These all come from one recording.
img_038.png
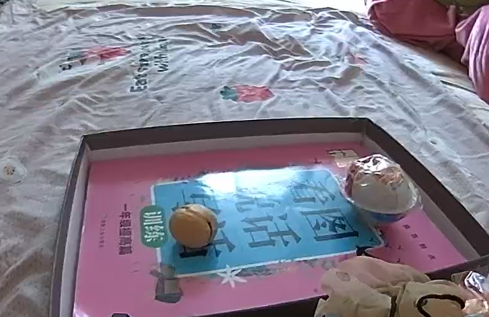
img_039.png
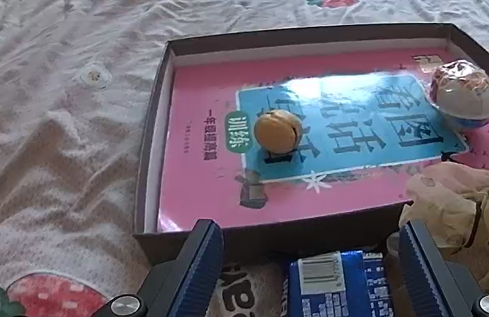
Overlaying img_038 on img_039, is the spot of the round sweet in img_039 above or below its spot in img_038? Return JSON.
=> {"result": "above"}
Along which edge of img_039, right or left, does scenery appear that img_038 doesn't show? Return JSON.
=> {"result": "left"}
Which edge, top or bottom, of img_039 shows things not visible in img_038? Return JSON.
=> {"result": "bottom"}
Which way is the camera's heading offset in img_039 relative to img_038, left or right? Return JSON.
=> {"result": "left"}
